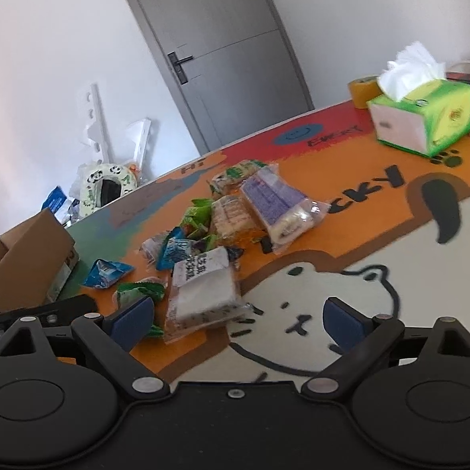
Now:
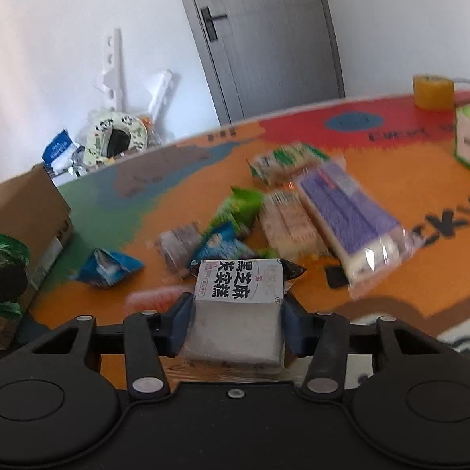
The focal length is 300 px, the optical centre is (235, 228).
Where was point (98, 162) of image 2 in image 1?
[94, 212]
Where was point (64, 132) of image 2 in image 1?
[58, 188]
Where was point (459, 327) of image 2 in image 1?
[364, 260]
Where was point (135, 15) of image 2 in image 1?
[108, 69]
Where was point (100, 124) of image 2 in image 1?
[91, 176]
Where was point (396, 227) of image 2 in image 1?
[305, 199]
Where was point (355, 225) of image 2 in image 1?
[274, 204]
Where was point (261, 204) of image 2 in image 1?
[212, 207]
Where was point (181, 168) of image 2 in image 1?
[160, 198]
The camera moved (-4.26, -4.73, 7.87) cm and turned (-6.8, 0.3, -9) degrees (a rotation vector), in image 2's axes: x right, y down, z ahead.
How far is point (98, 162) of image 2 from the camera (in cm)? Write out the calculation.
Same point in image 1: (94, 212)
Lens distortion: too large to triangulate
Depth ≈ 165.9 cm
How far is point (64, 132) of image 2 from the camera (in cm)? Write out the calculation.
Same point in image 1: (58, 188)
Lens distortion: too large to triangulate
Depth ≈ 182.2 cm
